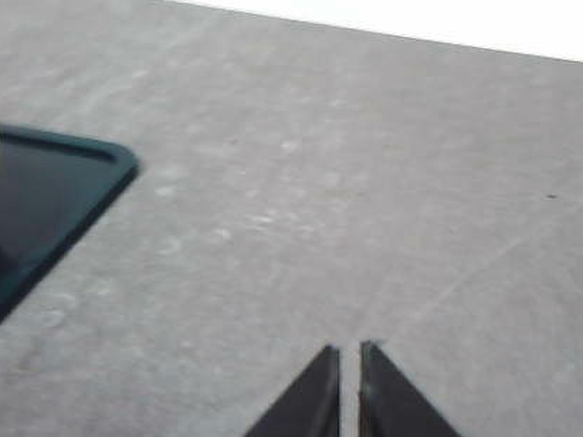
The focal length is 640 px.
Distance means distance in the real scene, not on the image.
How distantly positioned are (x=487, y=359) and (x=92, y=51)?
44.8 cm

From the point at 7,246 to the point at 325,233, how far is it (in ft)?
0.55

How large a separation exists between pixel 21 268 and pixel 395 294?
18.6cm

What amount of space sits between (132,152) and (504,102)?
1.047 feet

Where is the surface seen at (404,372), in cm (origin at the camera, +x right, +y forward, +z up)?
(5.2, 29.0, -7.0)

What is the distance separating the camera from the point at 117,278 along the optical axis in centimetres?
33.7

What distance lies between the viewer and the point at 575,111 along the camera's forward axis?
0.54 meters

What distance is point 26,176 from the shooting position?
406mm

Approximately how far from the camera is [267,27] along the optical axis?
26.43 inches

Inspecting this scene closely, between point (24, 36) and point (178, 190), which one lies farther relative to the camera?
point (24, 36)

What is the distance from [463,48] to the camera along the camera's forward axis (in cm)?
65.6

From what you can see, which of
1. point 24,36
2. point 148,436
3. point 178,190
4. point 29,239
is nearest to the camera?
point 148,436

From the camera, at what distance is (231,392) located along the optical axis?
0.913 feet

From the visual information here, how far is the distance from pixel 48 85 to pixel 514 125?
14.69 inches

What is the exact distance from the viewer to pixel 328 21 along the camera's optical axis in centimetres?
69.3

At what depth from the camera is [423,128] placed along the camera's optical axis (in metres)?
0.50

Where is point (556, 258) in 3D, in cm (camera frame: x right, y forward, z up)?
(15.6, 36.6, -2.4)

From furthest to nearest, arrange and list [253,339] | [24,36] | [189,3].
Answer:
[189,3] > [24,36] > [253,339]

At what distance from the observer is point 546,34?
0.64 metres

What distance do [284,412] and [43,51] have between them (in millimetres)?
556

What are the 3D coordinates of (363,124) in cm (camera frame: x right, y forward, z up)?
(5.7, 49.9, 7.4)

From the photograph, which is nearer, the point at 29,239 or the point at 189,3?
the point at 29,239
